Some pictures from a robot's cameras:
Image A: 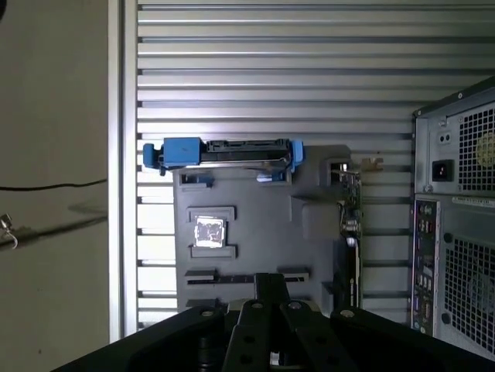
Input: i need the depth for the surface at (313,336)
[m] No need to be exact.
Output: 0.09
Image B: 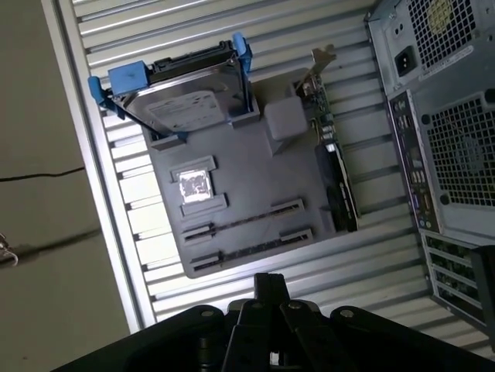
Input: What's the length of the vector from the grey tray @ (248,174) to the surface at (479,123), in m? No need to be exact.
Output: 0.22
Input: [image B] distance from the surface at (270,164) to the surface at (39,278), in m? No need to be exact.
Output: 1.23
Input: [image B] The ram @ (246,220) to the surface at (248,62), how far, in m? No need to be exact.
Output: 0.19
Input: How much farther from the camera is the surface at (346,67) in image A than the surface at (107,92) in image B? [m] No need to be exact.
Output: 0.15
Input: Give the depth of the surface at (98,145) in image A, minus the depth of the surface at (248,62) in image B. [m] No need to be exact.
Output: 0.94
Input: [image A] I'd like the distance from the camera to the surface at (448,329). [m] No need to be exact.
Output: 0.30
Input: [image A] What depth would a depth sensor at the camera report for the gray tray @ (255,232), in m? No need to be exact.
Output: 0.37
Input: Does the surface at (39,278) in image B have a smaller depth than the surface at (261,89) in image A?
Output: no
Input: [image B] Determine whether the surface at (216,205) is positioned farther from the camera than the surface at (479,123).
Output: yes
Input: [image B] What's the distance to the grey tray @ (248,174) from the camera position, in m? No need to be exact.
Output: 0.37
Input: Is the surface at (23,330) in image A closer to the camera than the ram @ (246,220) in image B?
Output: no
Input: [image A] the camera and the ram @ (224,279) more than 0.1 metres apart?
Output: yes
